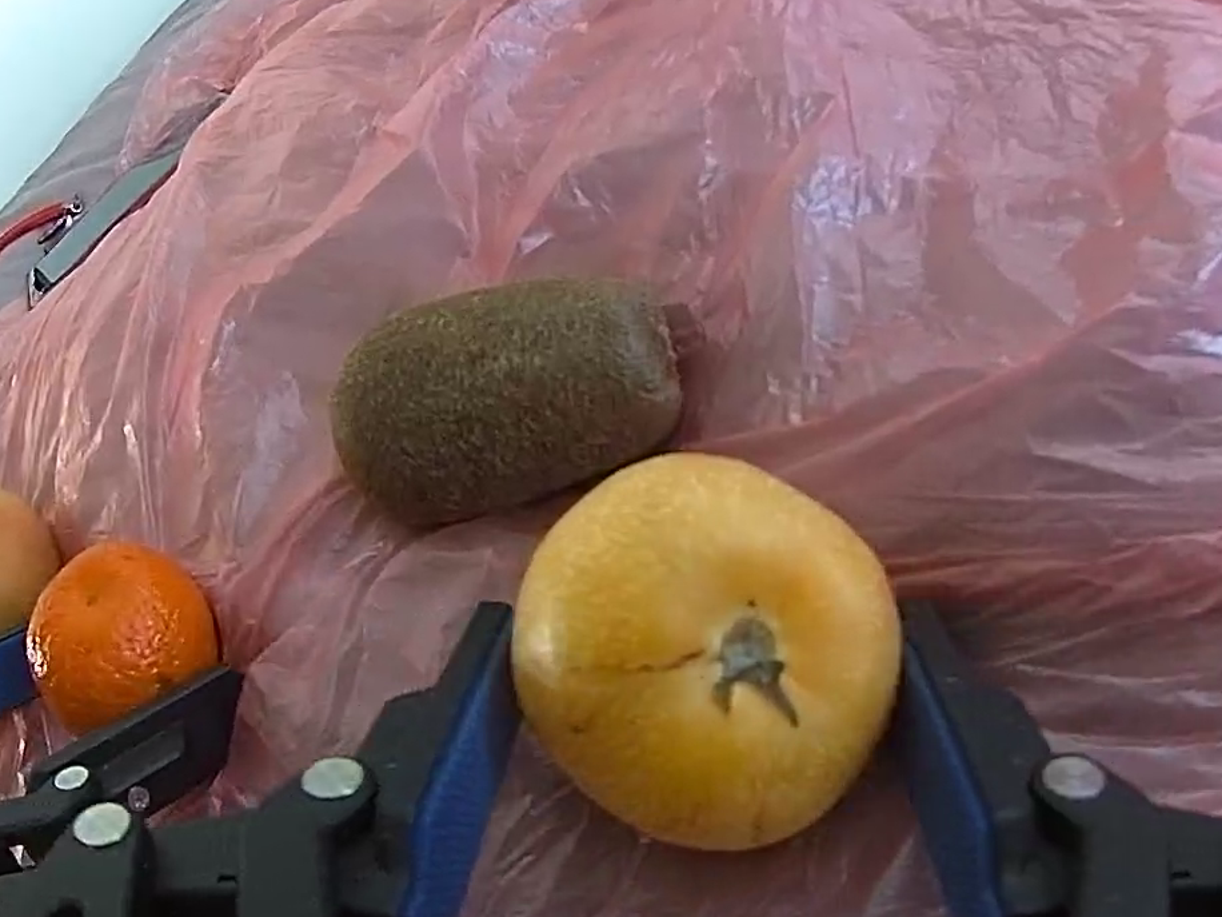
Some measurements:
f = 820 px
Question: Moving from the kiwi seen at x=512, y=398 to the yellow fruit seen at x=705, y=658, does the horizontal pixel coordinate increase?
Answer: Yes

Question: Which way would you flick the yellow fruit seen at x=705, y=658, right or left from the camera's view, to widen its gap to the kiwi seen at x=512, y=398?
Answer: Right

Question: Pulled directly away from the camera, would the yellow fruit seen at x=705, y=658 lead the way ahead of the kiwi seen at x=512, y=398?
Answer: No

